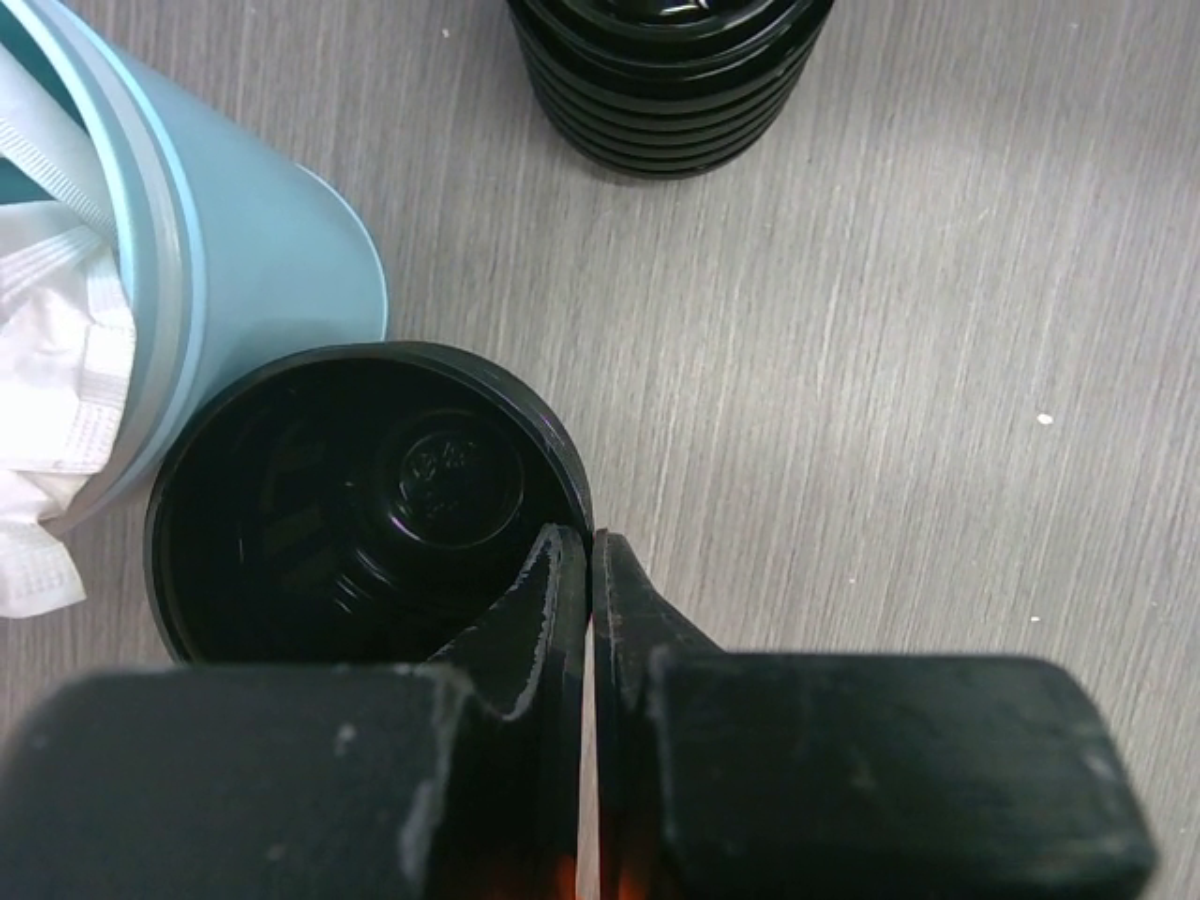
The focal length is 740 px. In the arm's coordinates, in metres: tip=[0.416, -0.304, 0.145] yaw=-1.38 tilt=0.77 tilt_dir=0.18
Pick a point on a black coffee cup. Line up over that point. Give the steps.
Black coffee cup: pixel (364, 492)
Where the gripper would land: (583, 465)
Gap right in the image ≈ -0.061 m
Gap up in the image ≈ 0.002 m
Image right, in the arm's axes = (cos(yaw), sin(yaw)) = (cos(-1.38), sin(-1.38)) = (0.190, -0.982)
Image up, in the arm's axes = (-sin(yaw), cos(yaw)) = (0.982, 0.190)
Move = gap right × image right + gap up × image up = -0.061 × (0.190, -0.982) + 0.002 × (0.982, 0.190) = (-0.010, 0.060) m
New position = tip + move = (0.416, -0.304) + (-0.010, 0.060) = (0.406, -0.244) m
Length of the move = √((-0.010)² + 0.060²) = 0.061 m
Lined up before the move (within 0.02 m)? 0.061 ≥ 0.02, so no
